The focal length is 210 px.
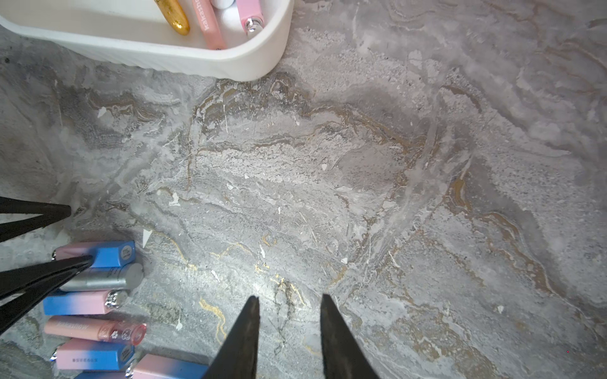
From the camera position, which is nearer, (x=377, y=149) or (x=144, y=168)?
(x=377, y=149)

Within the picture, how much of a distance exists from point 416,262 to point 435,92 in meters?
0.148

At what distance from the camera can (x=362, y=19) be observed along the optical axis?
7.77 inches

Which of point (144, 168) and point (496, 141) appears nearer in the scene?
point (496, 141)

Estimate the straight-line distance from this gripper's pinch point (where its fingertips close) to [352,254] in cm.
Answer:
12.5

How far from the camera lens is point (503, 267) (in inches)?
7.58

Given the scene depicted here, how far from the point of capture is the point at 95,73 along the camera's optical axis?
226 mm

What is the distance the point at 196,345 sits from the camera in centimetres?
22.3

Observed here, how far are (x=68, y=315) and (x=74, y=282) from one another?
0.155ft

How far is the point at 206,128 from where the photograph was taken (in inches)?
8.48

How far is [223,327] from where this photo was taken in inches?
8.66

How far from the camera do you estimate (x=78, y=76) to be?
0.227 m

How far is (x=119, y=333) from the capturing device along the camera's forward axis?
0.712 feet

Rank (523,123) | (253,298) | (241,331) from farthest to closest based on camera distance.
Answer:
(523,123)
(253,298)
(241,331)

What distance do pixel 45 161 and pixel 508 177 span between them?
47.0 centimetres

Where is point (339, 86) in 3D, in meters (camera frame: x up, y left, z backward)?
(0.089, -0.045, -0.201)

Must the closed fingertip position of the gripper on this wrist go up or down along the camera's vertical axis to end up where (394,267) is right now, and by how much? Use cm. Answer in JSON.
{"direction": "down", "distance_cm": 2.1}

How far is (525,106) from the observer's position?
0.613ft

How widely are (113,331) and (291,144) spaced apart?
254 millimetres

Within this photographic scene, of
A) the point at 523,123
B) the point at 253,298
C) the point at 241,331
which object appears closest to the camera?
the point at 241,331

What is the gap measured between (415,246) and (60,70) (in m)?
0.406

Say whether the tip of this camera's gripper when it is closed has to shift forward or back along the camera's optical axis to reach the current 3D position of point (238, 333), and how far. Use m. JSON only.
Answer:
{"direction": "back", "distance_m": 0.024}

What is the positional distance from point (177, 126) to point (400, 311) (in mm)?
278

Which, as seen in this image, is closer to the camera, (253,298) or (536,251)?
(253,298)

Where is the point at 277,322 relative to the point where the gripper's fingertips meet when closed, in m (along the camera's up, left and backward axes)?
(-0.077, 0.015, -0.119)

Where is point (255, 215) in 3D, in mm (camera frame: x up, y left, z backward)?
(-27, 36, -213)

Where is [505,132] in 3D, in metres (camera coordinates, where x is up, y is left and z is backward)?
(0.045, -0.191, -0.189)
